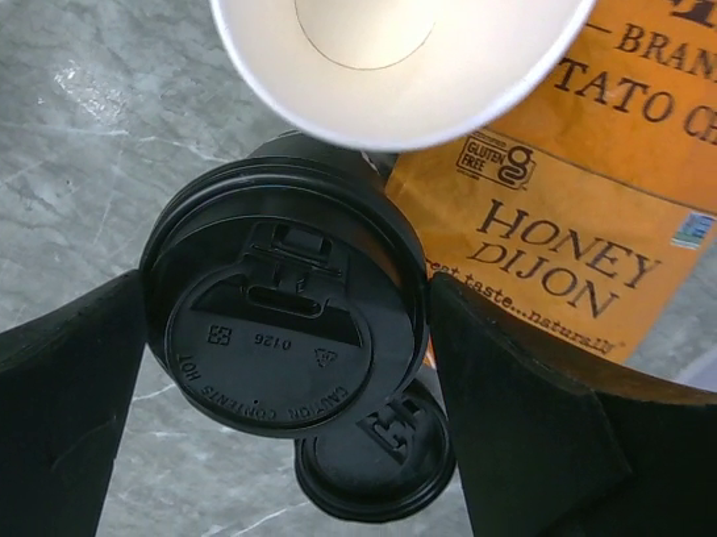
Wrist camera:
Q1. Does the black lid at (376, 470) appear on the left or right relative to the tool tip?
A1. right

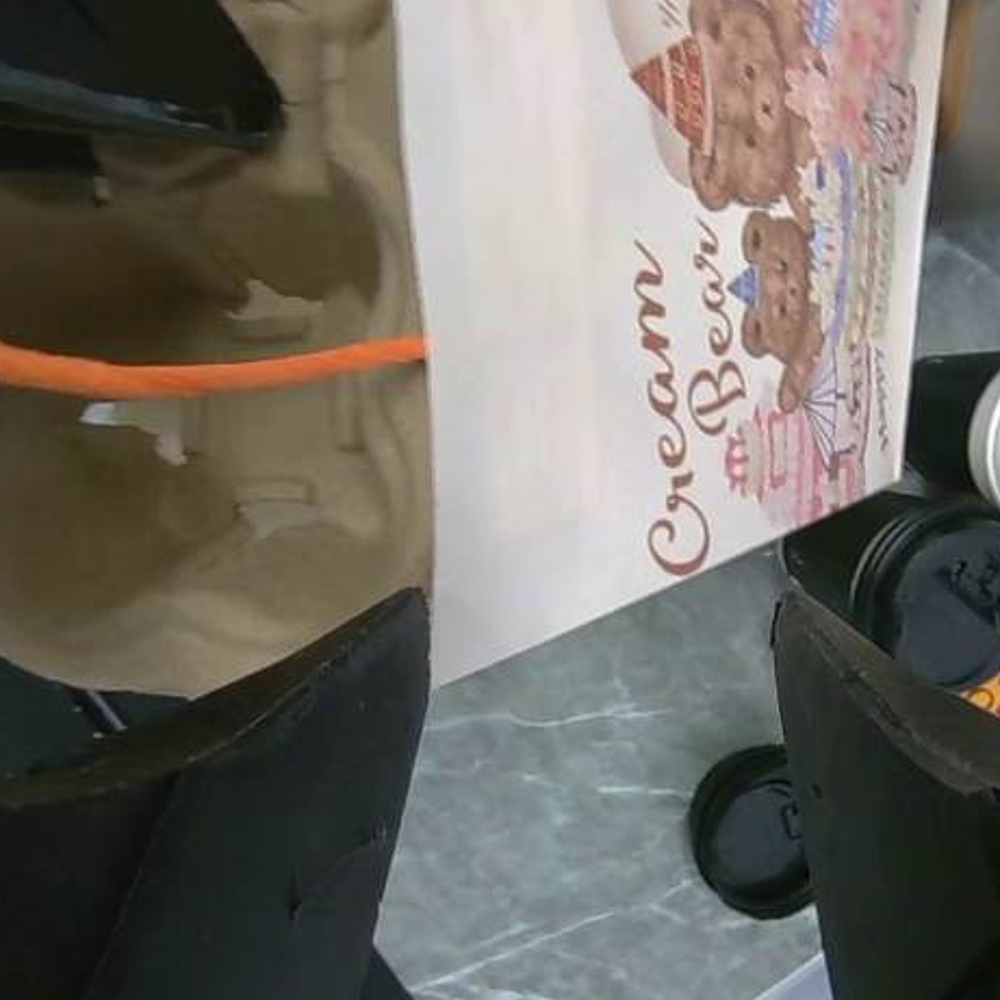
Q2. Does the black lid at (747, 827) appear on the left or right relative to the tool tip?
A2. right

